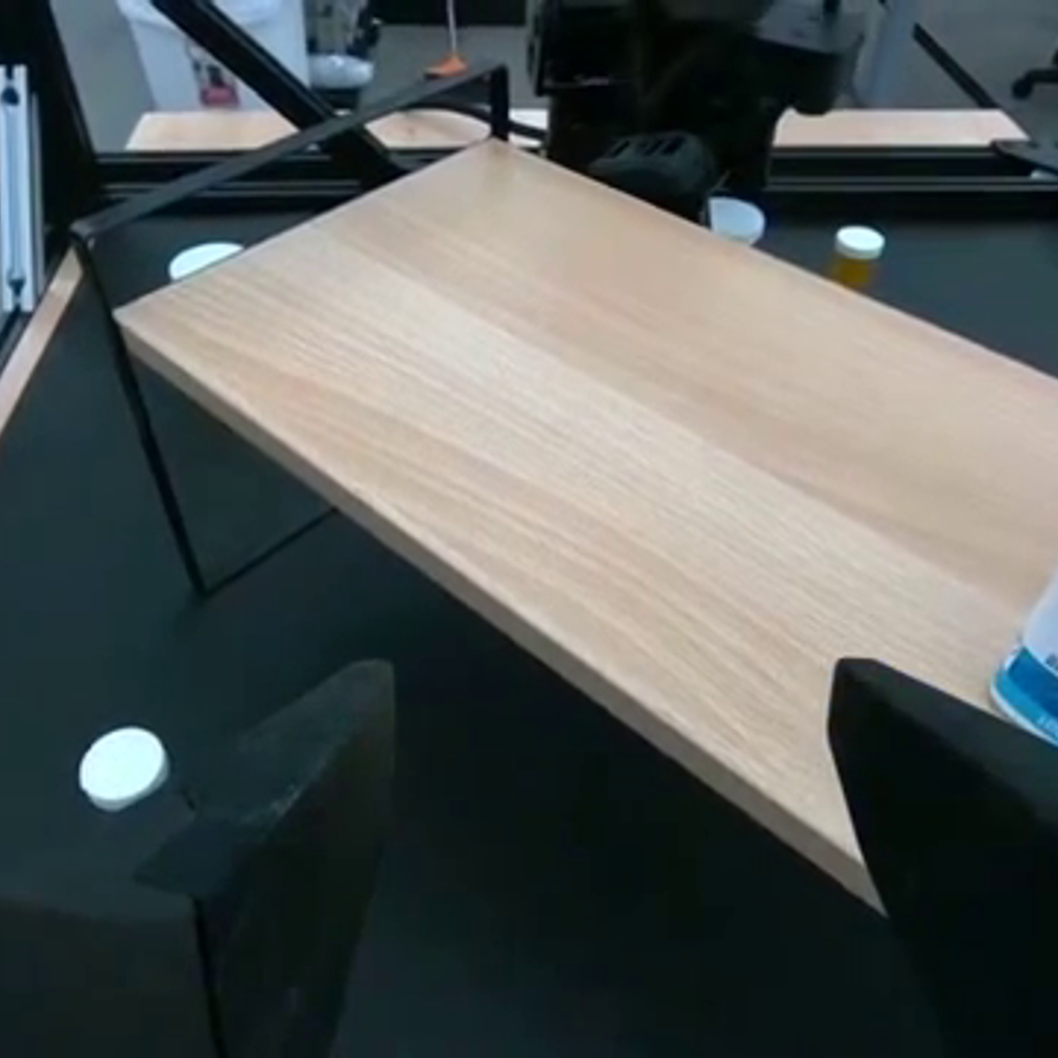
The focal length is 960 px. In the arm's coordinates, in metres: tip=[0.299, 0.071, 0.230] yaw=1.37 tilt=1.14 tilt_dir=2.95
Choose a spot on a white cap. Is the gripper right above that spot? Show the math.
White cap: pixel (124, 759)
Spot straight below the gripper: below the picture
Gap right in the picture ≈ -0.141 m
Gap up in the picture ≈ 0.101 m
Picture right, in the arm's axes = (cos(yaw), sin(yaw)) = (cos(1.37), sin(1.37)) = (0.199, 0.980)
Picture up, in the arm's axes = (-sin(yaw), cos(yaw)) = (-0.980, 0.199)
Move = gap right × picture right + gap up × picture up = -0.141 × (0.199, 0.980) + 0.101 × (-0.980, 0.199) = (-0.127, -0.118) m
Goal = tip + move = (0.299, 0.071) + (-0.127, -0.118) = (0.172, -0.047) m
Length of the move = √((-0.127)² + (-0.118)²) = 0.173 m
Lined up (within 0.02 m)? 0.173 ≥ 0.02, so no
